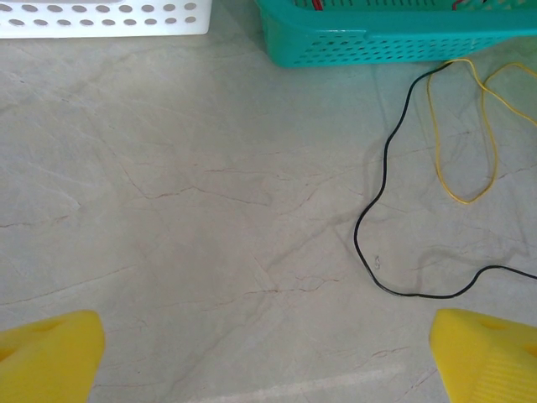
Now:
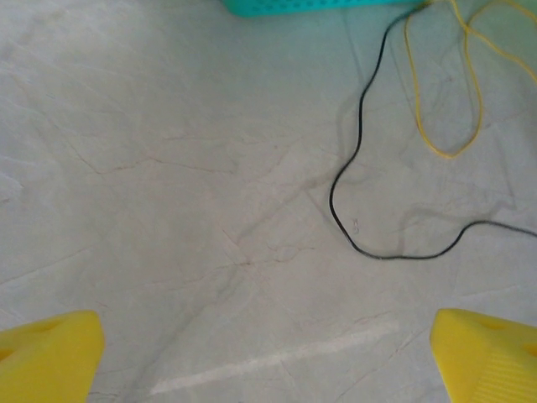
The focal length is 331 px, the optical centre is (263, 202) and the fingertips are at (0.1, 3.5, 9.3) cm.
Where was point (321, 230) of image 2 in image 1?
[345, 263]
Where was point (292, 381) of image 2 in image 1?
out of view
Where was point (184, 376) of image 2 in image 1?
[209, 396]
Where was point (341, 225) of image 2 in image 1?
[363, 260]
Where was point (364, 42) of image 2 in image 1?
[390, 94]
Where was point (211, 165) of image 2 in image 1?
[248, 197]
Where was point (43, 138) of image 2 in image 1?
[101, 163]
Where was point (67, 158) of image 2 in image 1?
[121, 182]
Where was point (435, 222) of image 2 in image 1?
[452, 264]
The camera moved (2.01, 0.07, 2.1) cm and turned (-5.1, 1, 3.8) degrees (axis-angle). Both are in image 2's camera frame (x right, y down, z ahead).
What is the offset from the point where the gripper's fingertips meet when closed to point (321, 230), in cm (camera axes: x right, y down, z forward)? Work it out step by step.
Same point in image 1: (345, 263)
Lens distortion: small
With the camera's turn undone = (345, 263) rotated by (5.1, -1, -3.8) degrees = (341, 228)
Shift in x = 341 - 321 = 20 px
Pixels from centre = 341 - 263 = 78 px
Depth = (focal length * move right - pixels from centre * move ahead) / shift = (331 * 2.01 - 78 * 2.1) / 20 = (665.31 - 163.8) / 20 = 501.51 / 20 = 25.1 cm
Right of the camera = (x - centre x) * depth / focal length = (321 - 263) * 25.1 / 331 = 4.4 cm
Down from the camera = (y - centre y) * depth / focal length = (230 - 202) * 25.1 / 331 = 2.1 cm
Offset = (right, down, depth) - fingertips = (4.4, 2.1, 25.1) - (0.1, 3.5, 9.3) = (4.3, -1.4, 15.8) cm
Is that point where the fingertips would close? no
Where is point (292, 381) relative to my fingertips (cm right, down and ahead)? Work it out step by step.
Same point in image 1: out of view, so can't triangulate
Depth ≈ 24.0 cm
Right of the camera = (x - centre x) * depth / focal length = (292 - 263) * 24.0 / 331 = 2.1 cm
Down from the camera = (y - centre y) * depth / focal length = (381 - 202) * 24.0 / 331 = 13.0 cm
Offset = (right, down, depth) - fingertips = (2.1, 13.0, 24.0) - (0.1, 3.5, 9.3) = (2.0, 9.5, 14.7) cm
Is that point where the fingertips would close? no
